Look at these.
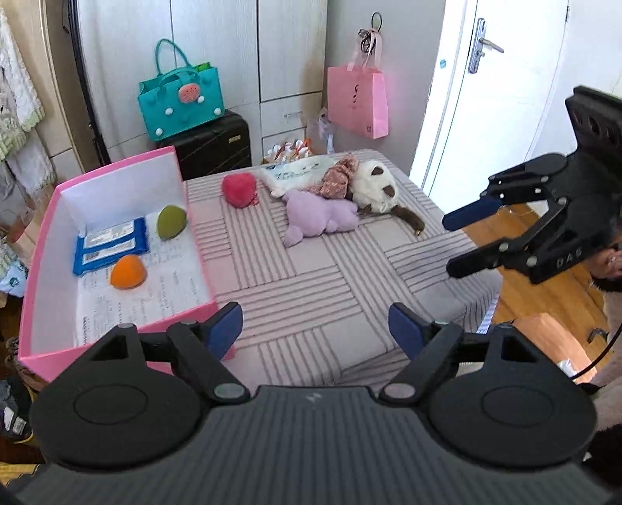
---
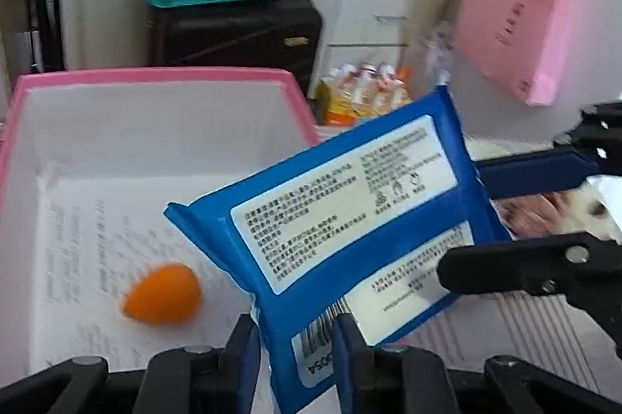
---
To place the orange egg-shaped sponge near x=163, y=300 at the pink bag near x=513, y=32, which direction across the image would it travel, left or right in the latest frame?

Right

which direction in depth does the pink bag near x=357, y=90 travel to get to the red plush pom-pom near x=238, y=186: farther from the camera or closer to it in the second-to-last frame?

Closer

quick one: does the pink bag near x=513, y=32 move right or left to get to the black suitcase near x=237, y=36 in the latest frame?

Left

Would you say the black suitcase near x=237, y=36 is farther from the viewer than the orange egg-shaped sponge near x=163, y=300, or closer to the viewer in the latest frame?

Farther

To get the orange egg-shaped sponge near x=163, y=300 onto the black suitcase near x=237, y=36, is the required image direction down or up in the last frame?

Up

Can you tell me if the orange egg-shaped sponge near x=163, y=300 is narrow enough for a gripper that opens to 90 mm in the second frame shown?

Yes

